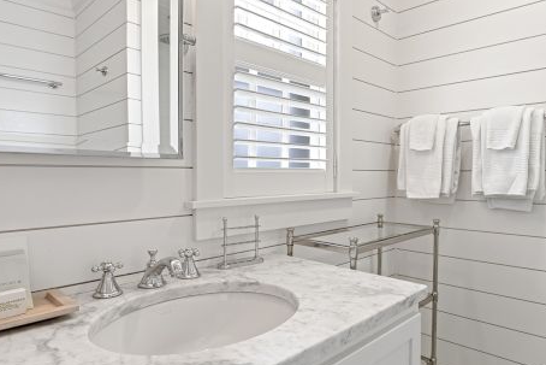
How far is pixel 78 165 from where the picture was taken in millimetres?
898

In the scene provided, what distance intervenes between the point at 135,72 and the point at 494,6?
1399mm

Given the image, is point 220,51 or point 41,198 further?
point 220,51

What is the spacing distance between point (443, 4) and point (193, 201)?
140cm

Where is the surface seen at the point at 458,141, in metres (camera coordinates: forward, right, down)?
(1.58, 0.77, -0.17)

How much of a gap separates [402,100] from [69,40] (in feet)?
4.69

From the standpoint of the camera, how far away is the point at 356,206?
5.40ft

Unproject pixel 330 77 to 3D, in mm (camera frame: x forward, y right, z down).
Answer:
(1500, 222, -404)

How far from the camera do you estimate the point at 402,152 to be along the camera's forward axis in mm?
1702

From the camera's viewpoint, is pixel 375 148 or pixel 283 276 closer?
pixel 283 276

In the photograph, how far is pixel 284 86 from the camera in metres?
1.33

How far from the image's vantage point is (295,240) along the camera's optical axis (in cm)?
132

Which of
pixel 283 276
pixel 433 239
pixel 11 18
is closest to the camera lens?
pixel 11 18

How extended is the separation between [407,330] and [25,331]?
30.2 inches

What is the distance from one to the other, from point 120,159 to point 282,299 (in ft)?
1.68

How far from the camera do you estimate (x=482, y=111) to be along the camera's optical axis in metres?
1.55

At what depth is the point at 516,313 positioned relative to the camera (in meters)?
1.48

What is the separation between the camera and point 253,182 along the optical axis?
1230mm

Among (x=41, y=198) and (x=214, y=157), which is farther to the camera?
(x=214, y=157)

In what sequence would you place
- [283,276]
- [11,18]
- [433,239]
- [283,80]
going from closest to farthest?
[11,18] < [283,276] < [283,80] < [433,239]

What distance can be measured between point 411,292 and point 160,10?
931 mm

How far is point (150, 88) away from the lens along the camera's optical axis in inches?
39.7

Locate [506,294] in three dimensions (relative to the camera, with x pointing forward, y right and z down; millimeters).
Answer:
(1507, 921, 439)
